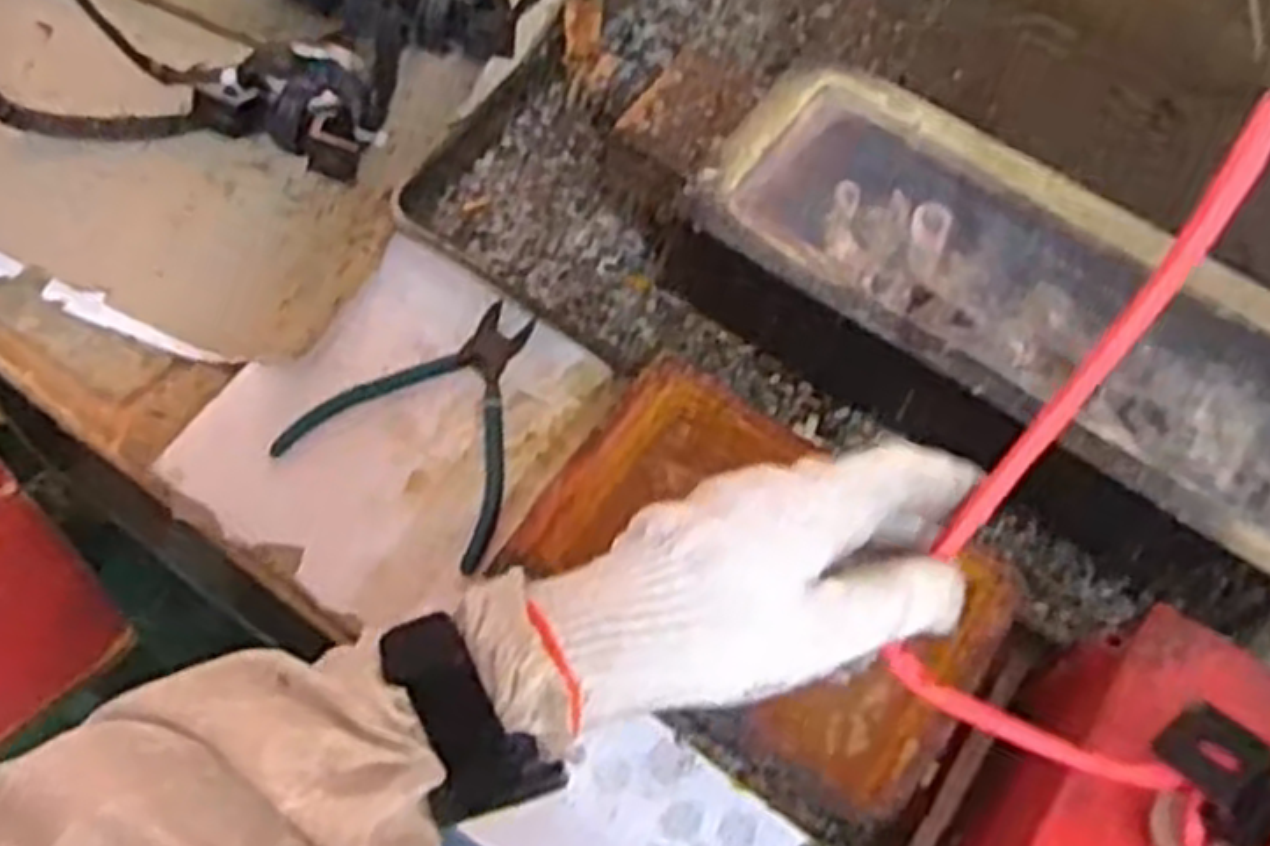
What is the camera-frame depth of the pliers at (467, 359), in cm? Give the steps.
Opposite edges: (271, 458), (533, 320)
Real span across the line of sight ≈ 15.4 cm
Span in the image = √((533 − 271)² + (458 − 320)²) = 296 px
Focal length ≈ 1250 px
Distance from the camera = focal length × real span / span in the image = 1250 × 15.4 / 296 = 65.0 cm
